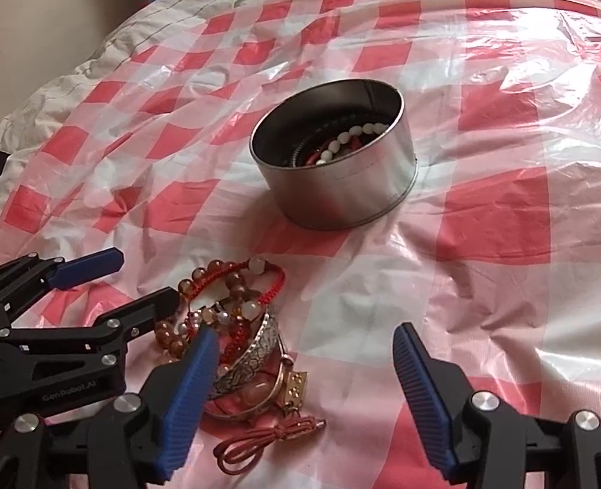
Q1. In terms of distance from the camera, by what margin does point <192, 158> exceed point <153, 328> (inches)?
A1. 5.3

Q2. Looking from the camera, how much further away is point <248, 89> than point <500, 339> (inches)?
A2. 10.9

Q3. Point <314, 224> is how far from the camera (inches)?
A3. 8.4

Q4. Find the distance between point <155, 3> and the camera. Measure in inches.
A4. 22.8

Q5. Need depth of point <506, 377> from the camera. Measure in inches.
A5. 4.5

